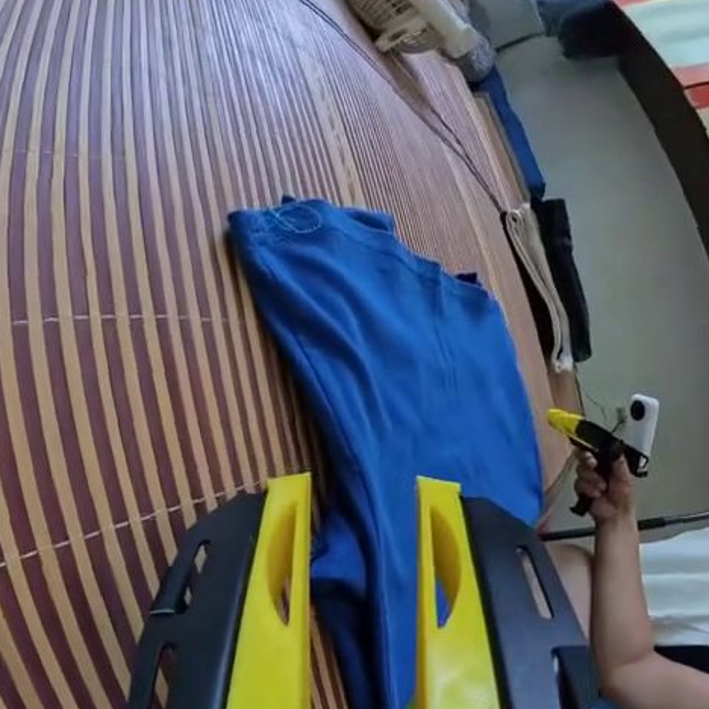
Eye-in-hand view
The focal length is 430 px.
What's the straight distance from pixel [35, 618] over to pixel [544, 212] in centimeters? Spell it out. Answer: One hundred seventy-two centimetres.
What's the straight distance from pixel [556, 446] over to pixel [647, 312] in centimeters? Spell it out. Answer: One hundred fifty-eight centimetres.
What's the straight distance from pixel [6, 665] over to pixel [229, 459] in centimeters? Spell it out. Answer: Eighteen centimetres.
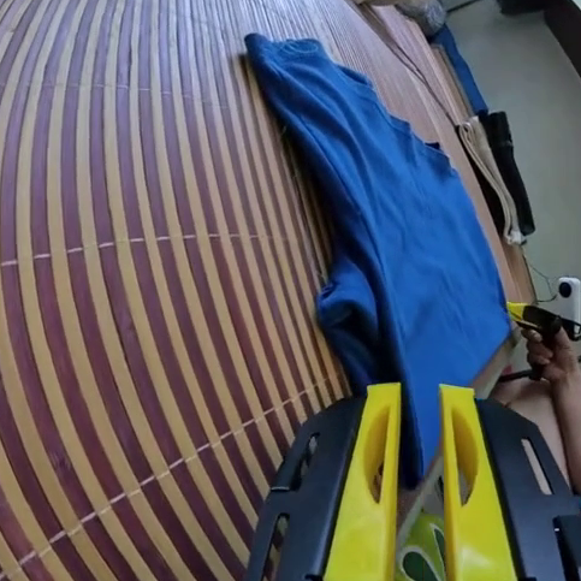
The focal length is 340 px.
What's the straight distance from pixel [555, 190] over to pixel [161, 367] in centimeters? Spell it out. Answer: Two hundred eighty-three centimetres.
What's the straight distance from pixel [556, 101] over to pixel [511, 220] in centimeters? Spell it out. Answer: One hundred sixty-four centimetres.
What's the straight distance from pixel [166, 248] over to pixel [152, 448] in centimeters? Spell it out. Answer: Eleven centimetres.
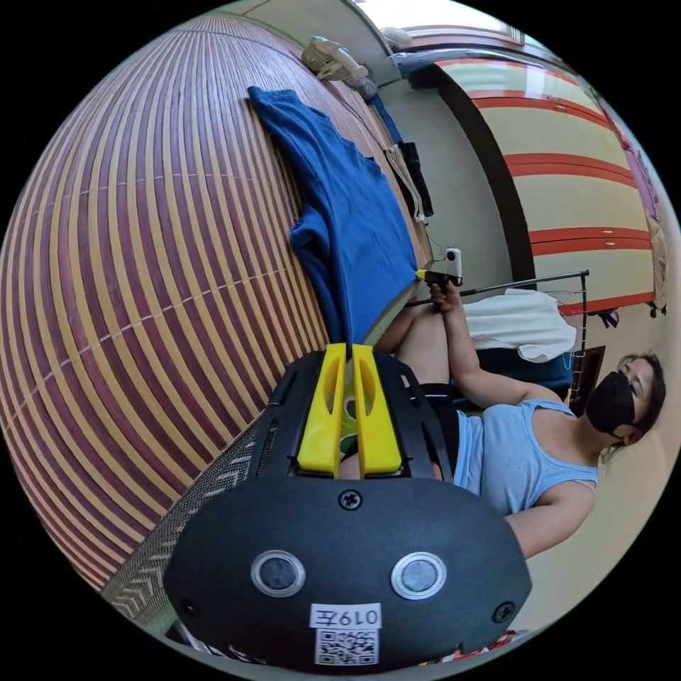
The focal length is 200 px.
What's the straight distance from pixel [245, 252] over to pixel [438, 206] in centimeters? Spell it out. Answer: Two hundred seventy-three centimetres.
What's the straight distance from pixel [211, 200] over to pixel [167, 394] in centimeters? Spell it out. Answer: Seventeen centimetres.
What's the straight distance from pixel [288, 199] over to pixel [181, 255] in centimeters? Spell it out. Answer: Eighteen centimetres.
